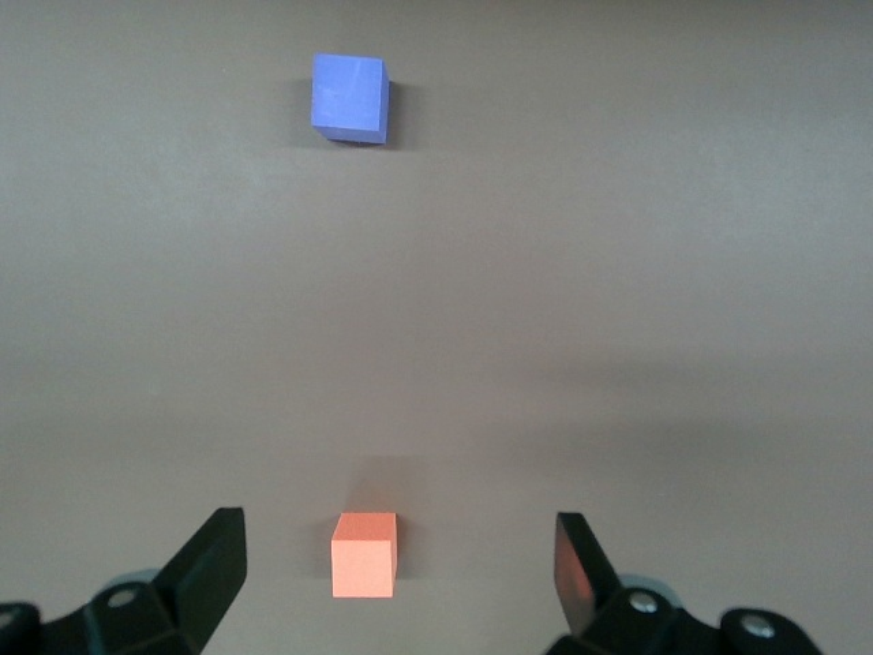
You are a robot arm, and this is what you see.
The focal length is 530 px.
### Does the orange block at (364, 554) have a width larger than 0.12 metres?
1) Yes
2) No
2

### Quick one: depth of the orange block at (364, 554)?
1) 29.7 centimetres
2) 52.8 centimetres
2

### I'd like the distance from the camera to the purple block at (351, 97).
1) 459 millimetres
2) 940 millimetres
1

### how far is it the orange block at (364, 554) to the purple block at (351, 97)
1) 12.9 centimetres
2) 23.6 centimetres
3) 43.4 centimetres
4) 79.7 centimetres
3

